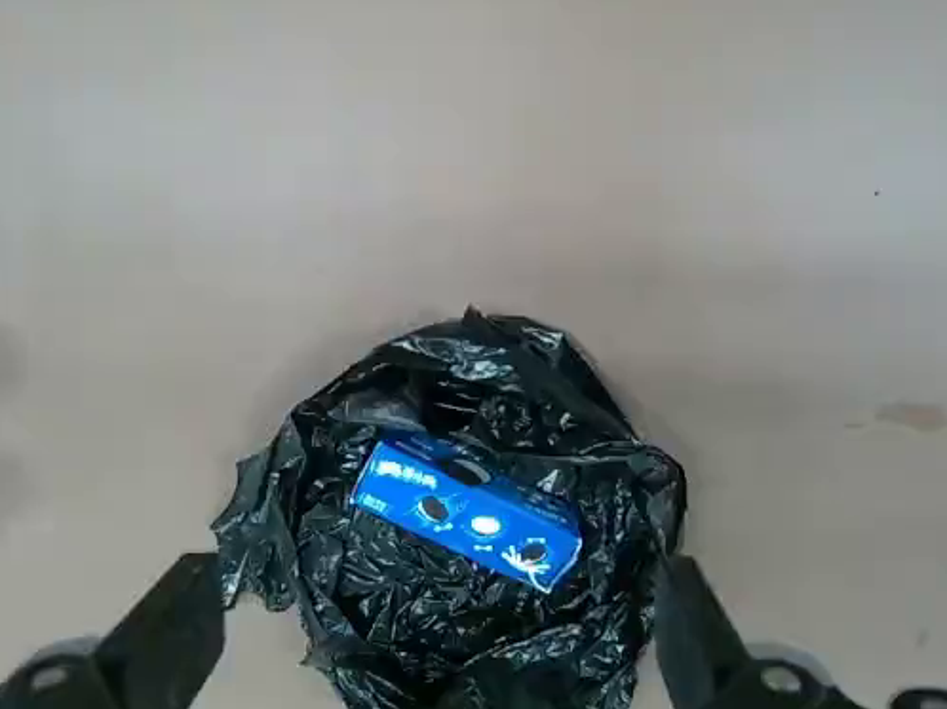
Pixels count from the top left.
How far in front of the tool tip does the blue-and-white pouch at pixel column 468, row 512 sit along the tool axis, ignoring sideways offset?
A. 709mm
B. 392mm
B.
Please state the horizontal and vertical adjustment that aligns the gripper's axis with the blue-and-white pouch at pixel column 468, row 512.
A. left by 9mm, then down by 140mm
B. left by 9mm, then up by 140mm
A.
